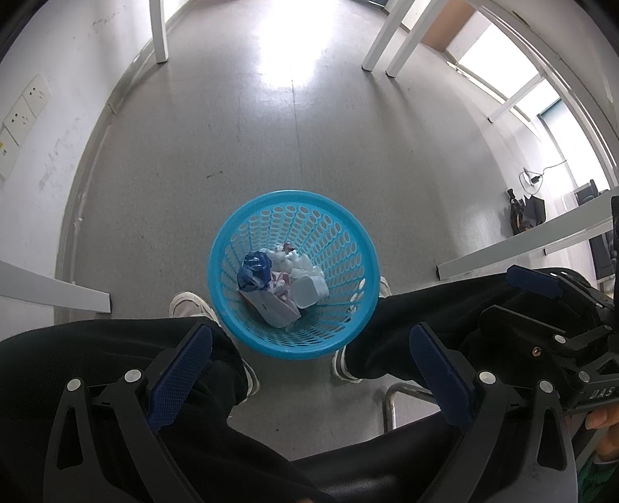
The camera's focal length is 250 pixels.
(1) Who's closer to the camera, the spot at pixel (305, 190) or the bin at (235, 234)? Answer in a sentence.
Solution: In the depth comparison of the spot at pixel (305, 190) and the bin at (235, 234), the closer one is the bin at (235, 234).
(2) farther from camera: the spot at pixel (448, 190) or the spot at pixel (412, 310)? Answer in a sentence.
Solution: Of the spot at pixel (448, 190) and the spot at pixel (412, 310), the one farther from the camera is the spot at pixel (448, 190).
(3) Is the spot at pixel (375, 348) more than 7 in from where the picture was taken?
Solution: Yep.
